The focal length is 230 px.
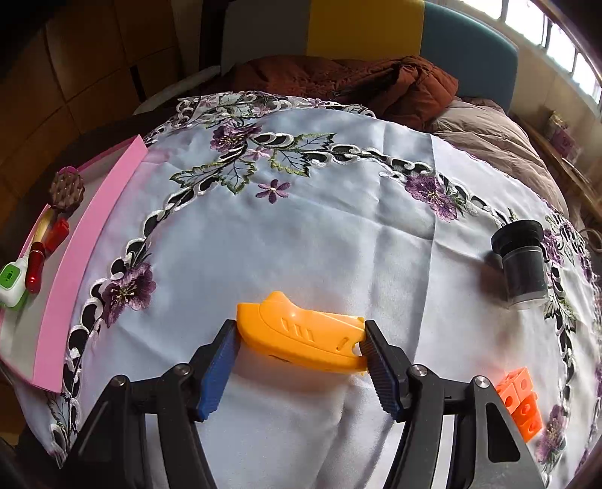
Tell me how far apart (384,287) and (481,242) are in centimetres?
12.0

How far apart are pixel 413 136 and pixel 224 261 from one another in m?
0.278

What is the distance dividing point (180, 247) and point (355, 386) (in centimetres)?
14.7

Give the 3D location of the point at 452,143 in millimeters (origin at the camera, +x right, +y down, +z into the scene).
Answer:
(298, -233, 331)

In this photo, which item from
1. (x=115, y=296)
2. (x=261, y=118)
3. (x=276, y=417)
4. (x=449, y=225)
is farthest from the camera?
(x=261, y=118)

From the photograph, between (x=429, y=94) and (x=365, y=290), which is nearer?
(x=365, y=290)

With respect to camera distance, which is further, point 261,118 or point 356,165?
point 261,118

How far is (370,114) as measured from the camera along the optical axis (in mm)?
311

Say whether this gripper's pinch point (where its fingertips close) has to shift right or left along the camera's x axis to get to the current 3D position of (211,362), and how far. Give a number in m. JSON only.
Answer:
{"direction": "left", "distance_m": 0.035}

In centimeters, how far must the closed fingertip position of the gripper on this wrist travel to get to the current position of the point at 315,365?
3.1

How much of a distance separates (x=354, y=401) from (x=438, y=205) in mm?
179

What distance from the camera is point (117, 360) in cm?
10.7

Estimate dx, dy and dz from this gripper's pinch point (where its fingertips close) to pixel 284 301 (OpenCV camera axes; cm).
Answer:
(-0.8, -1.8, -1.8)

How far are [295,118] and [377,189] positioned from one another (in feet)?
0.519

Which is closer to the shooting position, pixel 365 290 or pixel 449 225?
pixel 365 290

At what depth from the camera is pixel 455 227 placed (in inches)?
6.71

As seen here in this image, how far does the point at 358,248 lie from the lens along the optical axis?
0.157 metres

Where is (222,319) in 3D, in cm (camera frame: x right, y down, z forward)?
(-4.5, 3.3, 12.9)

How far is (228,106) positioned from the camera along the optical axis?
27.5cm

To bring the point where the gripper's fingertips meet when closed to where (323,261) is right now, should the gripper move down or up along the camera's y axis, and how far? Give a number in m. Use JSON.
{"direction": "up", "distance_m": 0.037}

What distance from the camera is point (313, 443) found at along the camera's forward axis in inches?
3.71

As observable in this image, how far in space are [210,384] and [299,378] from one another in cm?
5.5

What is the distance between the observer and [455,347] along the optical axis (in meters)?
0.121

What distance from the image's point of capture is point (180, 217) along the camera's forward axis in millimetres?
168

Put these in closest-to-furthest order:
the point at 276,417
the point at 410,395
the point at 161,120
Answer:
1. the point at 410,395
2. the point at 276,417
3. the point at 161,120

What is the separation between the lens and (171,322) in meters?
0.125

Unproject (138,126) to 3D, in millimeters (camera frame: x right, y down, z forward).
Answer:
(-317, -270, 314)
